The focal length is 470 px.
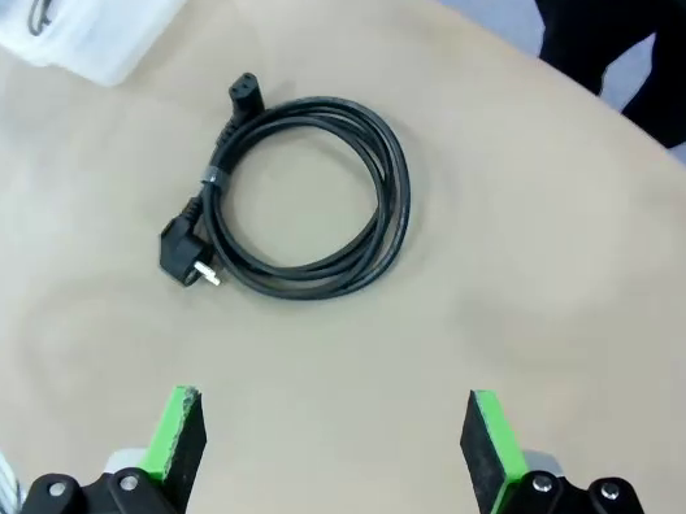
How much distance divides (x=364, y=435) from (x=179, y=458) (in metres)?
0.21

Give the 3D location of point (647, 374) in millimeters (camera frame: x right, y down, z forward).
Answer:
(201, 76, 257)

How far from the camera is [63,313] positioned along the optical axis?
1.229 feet

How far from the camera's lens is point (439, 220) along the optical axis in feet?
1.01

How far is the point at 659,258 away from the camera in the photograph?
267 millimetres

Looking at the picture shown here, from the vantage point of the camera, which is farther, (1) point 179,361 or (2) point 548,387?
(1) point 179,361

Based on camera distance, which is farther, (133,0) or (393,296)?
(133,0)

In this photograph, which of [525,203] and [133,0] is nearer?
[525,203]

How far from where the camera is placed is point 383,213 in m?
0.30

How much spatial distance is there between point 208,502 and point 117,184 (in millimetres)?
278

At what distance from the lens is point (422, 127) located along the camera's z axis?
320 millimetres

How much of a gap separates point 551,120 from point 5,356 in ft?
1.77

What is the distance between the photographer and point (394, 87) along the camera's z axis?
0.33 meters

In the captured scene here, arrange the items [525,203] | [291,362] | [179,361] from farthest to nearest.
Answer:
1. [179,361]
2. [291,362]
3. [525,203]

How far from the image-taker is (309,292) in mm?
312

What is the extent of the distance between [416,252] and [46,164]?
37.8 cm

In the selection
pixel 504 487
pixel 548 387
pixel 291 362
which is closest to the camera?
pixel 504 487

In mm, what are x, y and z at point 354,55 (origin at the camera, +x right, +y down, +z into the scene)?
(10, -156, 342)

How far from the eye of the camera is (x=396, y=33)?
1.102 feet

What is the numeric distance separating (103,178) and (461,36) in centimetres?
32.8

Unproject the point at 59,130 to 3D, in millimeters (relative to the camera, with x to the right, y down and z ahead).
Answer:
(-292, -133, 412)

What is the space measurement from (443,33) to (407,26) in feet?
0.10

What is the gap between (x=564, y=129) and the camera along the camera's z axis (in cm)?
29.5
